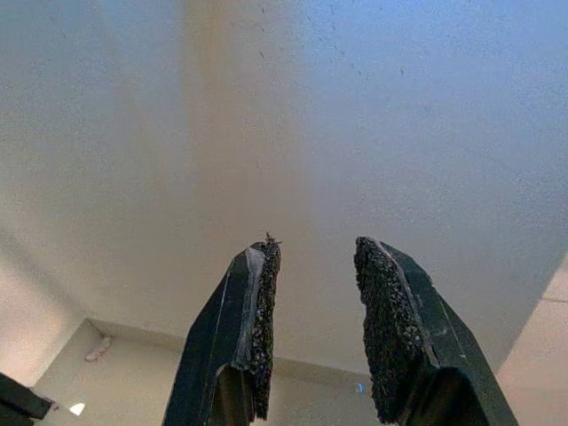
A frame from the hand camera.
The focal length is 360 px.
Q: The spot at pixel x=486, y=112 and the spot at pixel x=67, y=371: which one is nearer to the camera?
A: the spot at pixel x=486, y=112
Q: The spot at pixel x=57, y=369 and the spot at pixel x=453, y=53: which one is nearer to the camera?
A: the spot at pixel x=453, y=53
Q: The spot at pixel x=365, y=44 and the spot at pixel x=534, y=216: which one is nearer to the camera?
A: the spot at pixel x=365, y=44
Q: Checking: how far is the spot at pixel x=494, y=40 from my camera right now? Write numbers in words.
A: twenty-five centimetres
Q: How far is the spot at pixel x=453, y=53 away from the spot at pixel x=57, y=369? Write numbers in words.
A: one hundred four centimetres
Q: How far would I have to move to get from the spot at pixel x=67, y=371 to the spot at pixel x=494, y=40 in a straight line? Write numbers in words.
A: one hundred four centimetres
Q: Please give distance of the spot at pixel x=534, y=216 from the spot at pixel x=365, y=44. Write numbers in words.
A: twenty-one centimetres
